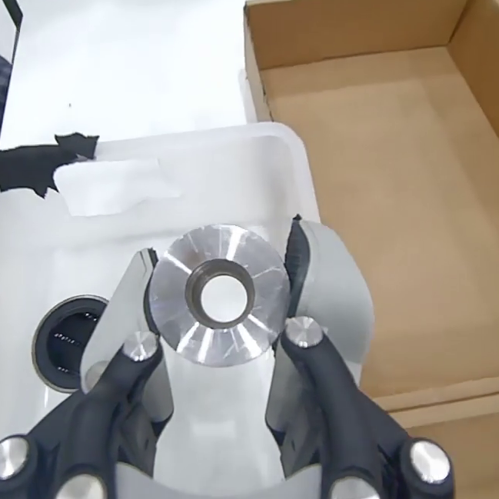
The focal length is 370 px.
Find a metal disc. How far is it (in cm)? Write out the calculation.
Position in the image: (221, 250)
Edges: (219, 224), (219, 366)
Size in pixels = 366 - 224 = 142 px
Actual size: about 4.2 cm
Depth = focal length * actual size / size in pixels = 370 * 4.2 / 142 = 10.9 cm
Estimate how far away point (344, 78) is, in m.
0.346
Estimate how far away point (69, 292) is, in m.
0.278
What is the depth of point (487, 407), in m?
0.167
